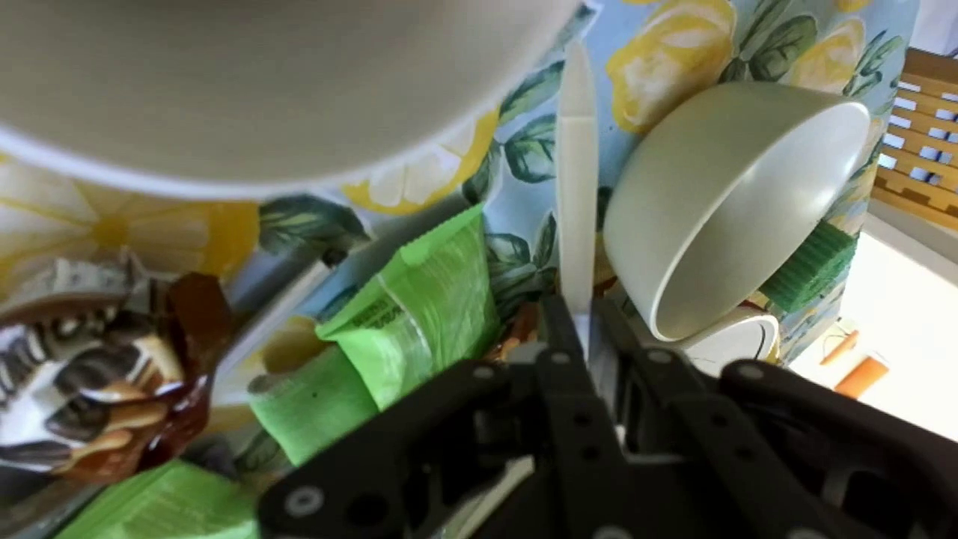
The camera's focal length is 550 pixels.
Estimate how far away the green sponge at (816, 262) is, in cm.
51.6
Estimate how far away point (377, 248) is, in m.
0.22
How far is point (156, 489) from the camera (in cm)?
21.0
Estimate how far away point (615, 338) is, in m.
0.14
